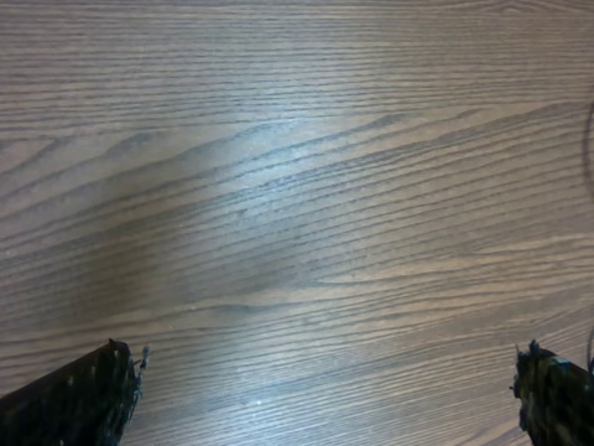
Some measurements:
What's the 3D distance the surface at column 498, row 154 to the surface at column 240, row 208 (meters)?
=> 0.221m
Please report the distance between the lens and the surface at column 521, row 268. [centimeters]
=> 34.2cm
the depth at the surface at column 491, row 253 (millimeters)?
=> 335mm
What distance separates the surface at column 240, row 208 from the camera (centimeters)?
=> 29.2cm
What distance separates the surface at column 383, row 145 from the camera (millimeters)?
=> 310mm
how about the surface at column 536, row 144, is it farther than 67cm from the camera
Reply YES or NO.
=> NO
